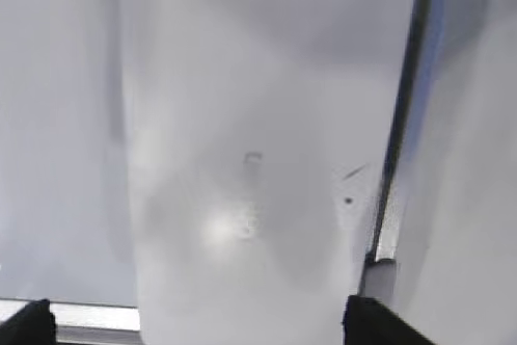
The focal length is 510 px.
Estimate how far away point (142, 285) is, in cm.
14.4
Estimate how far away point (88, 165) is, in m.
0.164
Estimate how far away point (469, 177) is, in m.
0.158
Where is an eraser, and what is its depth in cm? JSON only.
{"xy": [241, 205], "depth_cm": 12.5}
